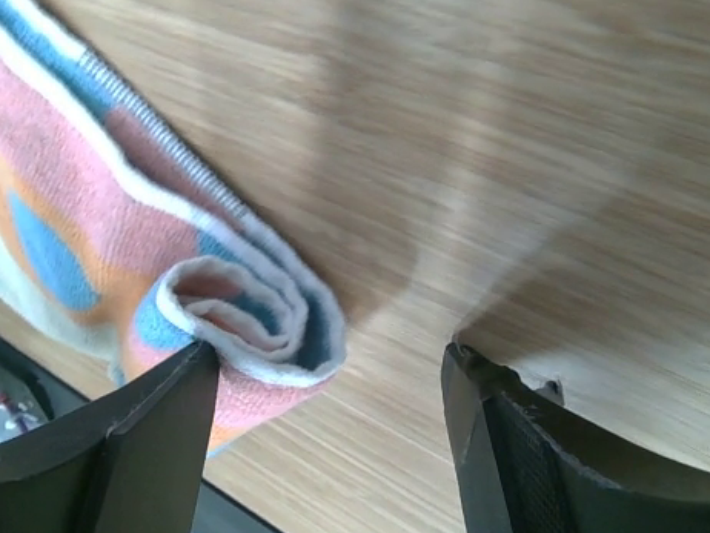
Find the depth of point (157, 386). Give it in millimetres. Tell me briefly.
Close to 107 millimetres.
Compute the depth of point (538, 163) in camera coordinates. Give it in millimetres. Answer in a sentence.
The depth is 105 millimetres.
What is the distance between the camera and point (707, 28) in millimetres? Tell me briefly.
80 millimetres.
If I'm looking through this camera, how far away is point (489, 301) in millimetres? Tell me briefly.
Around 132 millimetres.
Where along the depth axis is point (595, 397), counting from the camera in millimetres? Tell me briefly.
Roughly 133 millimetres from the viewpoint.
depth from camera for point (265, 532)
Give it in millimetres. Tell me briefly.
Looks like 337 millimetres.
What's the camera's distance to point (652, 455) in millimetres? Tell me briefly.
Close to 83 millimetres.
